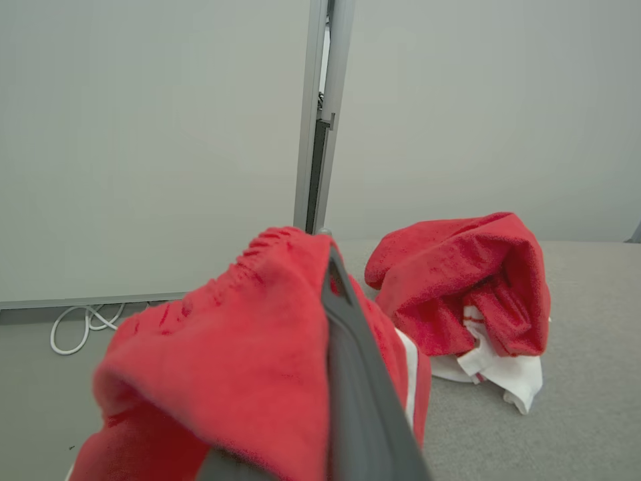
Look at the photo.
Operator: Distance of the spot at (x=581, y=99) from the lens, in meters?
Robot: 0.757 m.
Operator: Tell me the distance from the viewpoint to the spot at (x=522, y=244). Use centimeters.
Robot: 21.3 cm.
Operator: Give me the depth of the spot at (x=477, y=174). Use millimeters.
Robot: 792 mm.
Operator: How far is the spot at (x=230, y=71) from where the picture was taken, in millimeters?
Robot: 567 mm.
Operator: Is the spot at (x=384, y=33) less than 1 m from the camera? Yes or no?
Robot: Yes.
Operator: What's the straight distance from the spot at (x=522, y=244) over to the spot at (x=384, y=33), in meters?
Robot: 0.541 m.
